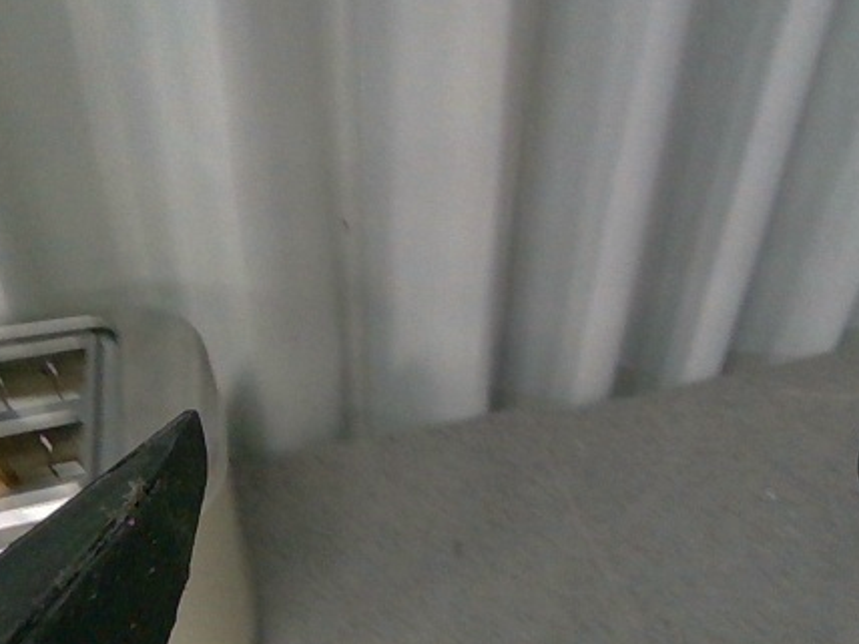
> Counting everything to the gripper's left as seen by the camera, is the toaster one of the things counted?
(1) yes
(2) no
1
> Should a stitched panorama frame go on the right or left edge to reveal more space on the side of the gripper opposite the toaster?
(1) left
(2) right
2
